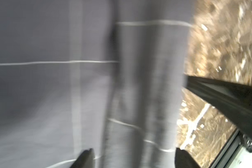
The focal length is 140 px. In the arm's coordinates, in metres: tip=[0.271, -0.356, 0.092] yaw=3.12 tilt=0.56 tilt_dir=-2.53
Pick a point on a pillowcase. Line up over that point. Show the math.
Pillowcase: at (15, 64)
Where the gripper would land: (108, 116)
Error right in the picture ≈ -0.075 m
Error up in the picture ≈ 0.057 m
Picture right, in the arm's axes = (cos(yaw), sin(yaw)) = (cos(3.12), sin(3.12)) = (-1.000, 0.022)
Picture up, in the arm's axes = (-sin(yaw), cos(yaw)) = (-0.022, -1.000)
Move = error right × picture right + error up × picture up = -0.075 × (-1.000, 0.022) + 0.057 × (-0.022, -1.000) = (0.074, -0.059) m
New position = tip + move = (0.271, -0.356) + (0.074, -0.059) = (0.345, -0.415) m
Distance to move = √(0.074² + (-0.059)²) = 0.095 m
Lined up to begin with (within 0.02 m)? 0.095 ≥ 0.02, so no
